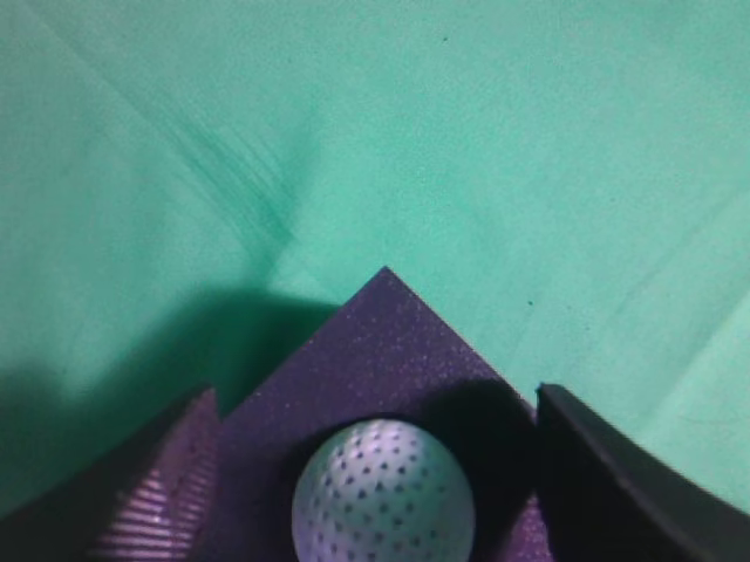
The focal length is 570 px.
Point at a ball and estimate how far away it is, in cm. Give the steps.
Position in the image: (384, 492)
Endpoints: (295, 490), (470, 490)
Apparent size = 470 - 295 = 175 px
True size ≈ 3.8 cm
Depth = focal length × true size / apparent size = 570 × 3.8 / 175 = 12.4 cm
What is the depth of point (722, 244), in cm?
23.0
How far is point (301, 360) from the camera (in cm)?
14.4
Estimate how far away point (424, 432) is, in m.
0.130
